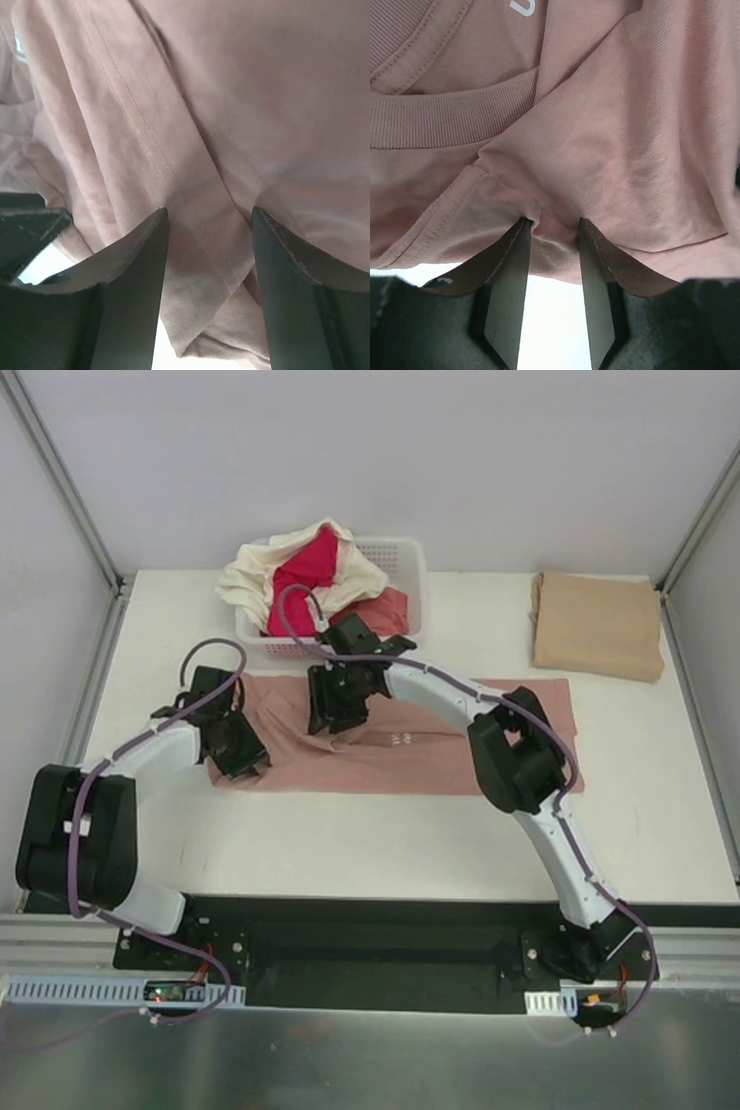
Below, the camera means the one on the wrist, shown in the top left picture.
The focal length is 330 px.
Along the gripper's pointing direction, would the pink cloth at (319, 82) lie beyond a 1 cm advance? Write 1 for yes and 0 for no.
1
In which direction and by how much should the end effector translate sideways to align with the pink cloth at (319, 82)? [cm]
right: 4.0 cm
